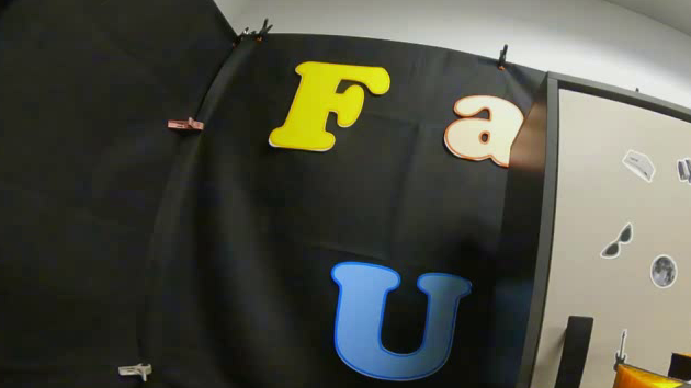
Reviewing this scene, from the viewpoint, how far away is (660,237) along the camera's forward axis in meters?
0.311

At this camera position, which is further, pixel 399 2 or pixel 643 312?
pixel 399 2

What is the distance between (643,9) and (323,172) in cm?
183.2

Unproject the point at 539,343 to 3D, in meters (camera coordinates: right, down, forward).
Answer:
(0.219, 0.198, 0.327)

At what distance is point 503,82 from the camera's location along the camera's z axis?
96.4cm

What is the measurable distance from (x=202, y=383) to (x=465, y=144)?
3.278 ft

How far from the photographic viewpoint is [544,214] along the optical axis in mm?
375

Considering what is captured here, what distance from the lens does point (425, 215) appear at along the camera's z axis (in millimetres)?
842

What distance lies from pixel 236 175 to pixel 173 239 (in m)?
0.247

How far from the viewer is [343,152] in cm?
90.8

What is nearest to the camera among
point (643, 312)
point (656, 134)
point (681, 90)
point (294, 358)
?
point (643, 312)

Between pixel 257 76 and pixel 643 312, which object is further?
pixel 257 76

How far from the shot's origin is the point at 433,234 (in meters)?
0.826

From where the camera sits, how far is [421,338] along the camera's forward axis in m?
0.747

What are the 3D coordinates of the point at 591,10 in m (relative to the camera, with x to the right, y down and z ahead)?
(1.000, -1.022, 1.102)

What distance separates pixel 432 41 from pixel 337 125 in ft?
1.619

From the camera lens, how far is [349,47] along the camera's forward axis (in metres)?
1.032
